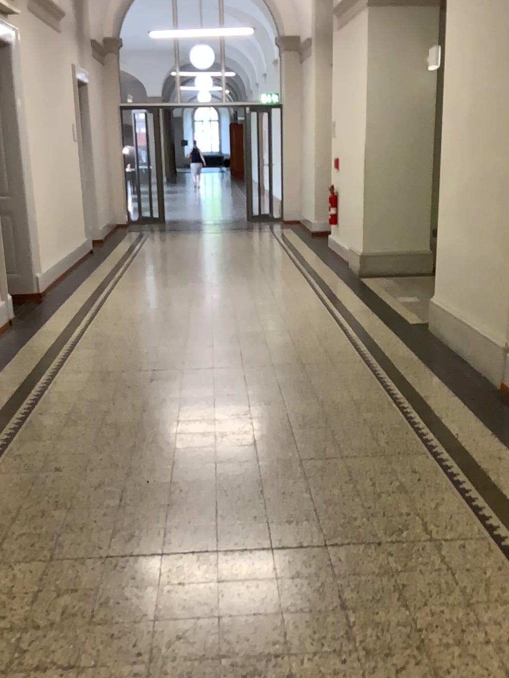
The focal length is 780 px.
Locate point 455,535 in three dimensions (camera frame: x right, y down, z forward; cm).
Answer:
(77, 75, 293)

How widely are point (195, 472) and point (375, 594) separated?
3.97ft

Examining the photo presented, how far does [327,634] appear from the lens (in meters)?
2.35

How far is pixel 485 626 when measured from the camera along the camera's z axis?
2.37m

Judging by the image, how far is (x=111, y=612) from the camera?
2482 mm

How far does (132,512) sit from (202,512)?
28cm

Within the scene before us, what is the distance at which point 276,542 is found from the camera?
2.91 m

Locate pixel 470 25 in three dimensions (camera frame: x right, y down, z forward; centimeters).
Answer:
(128, -186, 455)

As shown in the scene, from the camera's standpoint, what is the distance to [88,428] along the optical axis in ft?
13.5

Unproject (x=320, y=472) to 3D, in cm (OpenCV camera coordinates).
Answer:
(30, 61, 352)

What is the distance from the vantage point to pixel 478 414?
414 centimetres

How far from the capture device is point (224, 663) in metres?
2.23

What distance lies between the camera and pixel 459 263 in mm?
4934

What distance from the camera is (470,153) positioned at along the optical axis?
4.66 m
